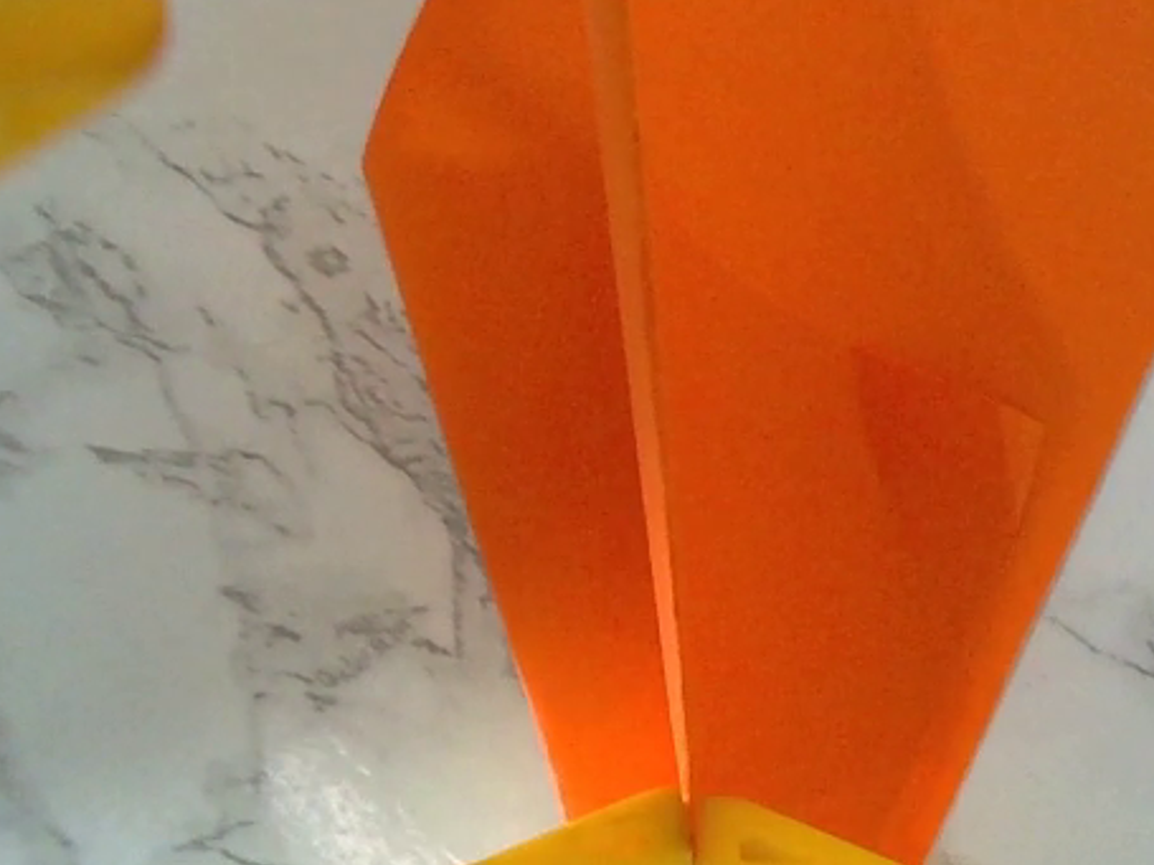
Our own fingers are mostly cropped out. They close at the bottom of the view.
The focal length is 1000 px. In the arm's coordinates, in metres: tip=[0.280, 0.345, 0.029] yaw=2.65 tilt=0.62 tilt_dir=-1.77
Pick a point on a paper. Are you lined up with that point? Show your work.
Paper: at (817, 353)
Going straight down, the gripper lands at: (727, 815)
Error right in the picture ≈ 0.012 m
Error up in the picture ≈ 0.050 m
Picture right, in the arm's axes = (cos(yaw), sin(yaw)) = (cos(2.65), sin(2.65)) = (-0.882, 0.472)
Picture up, in the arm's axes = (-sin(yaw), cos(yaw)) = (-0.472, -0.882)
Move = error right · picture right + error up · picture up = 0.012 · (-0.882, 0.472) + 0.050 · (-0.472, -0.882) = (-0.034, -0.038) m
Goal = tip + move = (0.280, 0.345) + (-0.034, -0.038) = (0.246, 0.307) m
Distance to move = √((-0.034)² + (-0.038)²) = 0.051 m
Lined up (within 0.02 m)? 0.051 ≥ 0.02, so no
